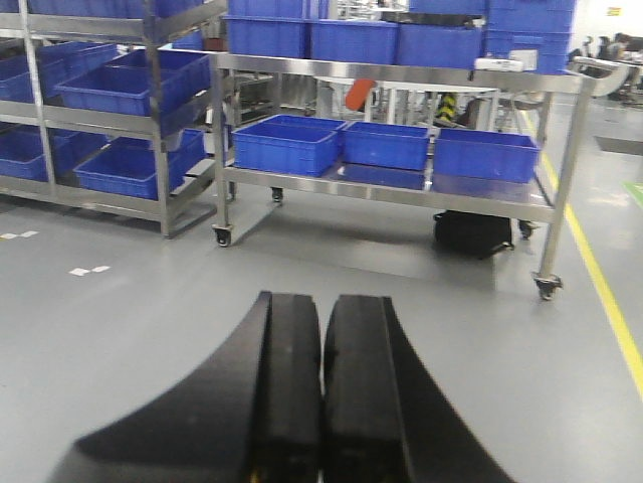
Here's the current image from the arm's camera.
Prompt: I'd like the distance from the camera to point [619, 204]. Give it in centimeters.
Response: 313.5 centimeters

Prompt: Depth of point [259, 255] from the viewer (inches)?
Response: 87.8 inches

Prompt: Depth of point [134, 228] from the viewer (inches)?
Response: 96.3 inches

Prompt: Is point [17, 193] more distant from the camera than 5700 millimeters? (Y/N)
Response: N

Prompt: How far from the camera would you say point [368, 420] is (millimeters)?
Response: 74 millimeters

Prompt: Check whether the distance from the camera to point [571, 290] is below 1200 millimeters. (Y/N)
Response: N

